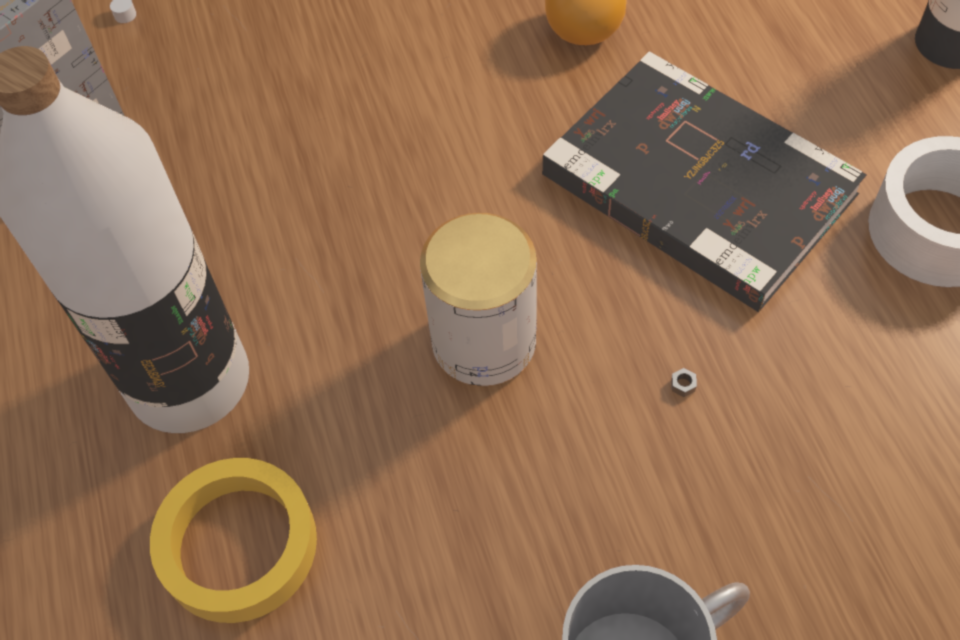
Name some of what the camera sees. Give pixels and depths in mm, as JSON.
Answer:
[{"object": "can", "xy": [480, 297], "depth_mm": 701}, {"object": "cap", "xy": [123, 10], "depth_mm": 981}]

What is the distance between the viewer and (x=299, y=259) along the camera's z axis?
855 millimetres

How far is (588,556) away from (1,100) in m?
0.434

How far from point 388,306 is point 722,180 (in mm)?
266

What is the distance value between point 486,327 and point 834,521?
25.7 centimetres

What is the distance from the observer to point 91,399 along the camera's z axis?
80.0 centimetres

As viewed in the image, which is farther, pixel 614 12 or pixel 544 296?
pixel 614 12

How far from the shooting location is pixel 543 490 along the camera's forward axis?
0.752m

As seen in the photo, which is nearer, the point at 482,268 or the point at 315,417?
the point at 482,268

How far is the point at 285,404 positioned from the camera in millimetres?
792

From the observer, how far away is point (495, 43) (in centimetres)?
96.1

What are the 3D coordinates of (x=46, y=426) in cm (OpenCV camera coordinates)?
(-30.2, 7.4, 79.1)

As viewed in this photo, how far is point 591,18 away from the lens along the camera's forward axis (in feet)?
2.985

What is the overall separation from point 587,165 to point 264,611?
398 millimetres

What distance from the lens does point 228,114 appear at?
36.68 inches

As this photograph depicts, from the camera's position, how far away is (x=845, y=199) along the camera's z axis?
2.736ft

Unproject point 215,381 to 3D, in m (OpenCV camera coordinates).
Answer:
(-0.176, 0.041, 0.753)

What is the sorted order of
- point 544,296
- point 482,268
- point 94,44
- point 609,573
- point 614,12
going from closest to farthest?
point 609,573, point 482,268, point 544,296, point 614,12, point 94,44
